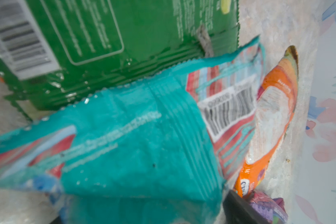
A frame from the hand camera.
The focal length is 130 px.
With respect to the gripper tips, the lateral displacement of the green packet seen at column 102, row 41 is 2.2 centimetres to the left.
